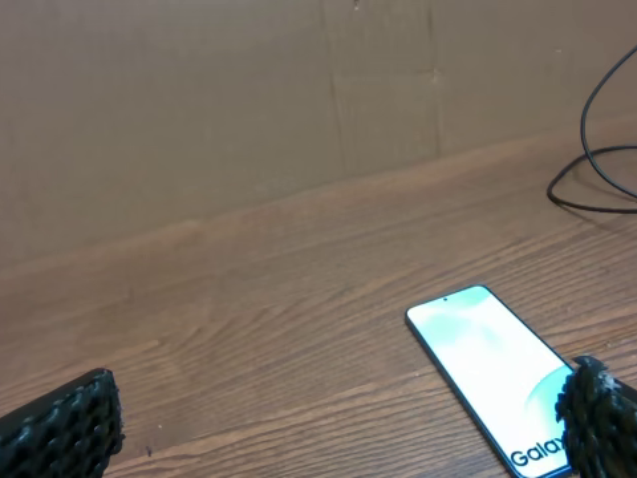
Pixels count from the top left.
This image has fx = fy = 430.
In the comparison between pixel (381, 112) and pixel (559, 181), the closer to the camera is pixel (559, 181).
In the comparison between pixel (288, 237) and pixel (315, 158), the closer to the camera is pixel (288, 237).
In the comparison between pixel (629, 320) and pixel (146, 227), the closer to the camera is pixel (629, 320).
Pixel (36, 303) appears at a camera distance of 49.7 centimeters.
